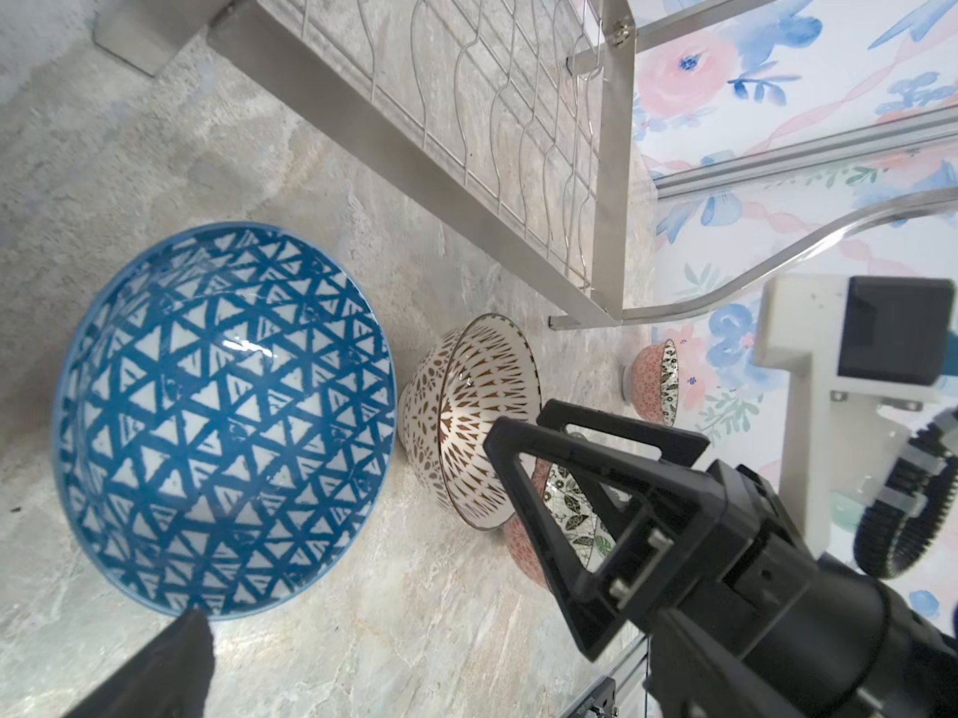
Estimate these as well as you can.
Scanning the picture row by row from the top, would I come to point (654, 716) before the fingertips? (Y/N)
N
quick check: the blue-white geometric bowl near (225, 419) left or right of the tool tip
Left
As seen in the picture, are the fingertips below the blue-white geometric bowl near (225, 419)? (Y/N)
Y
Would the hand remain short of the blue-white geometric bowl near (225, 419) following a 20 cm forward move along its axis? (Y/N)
N
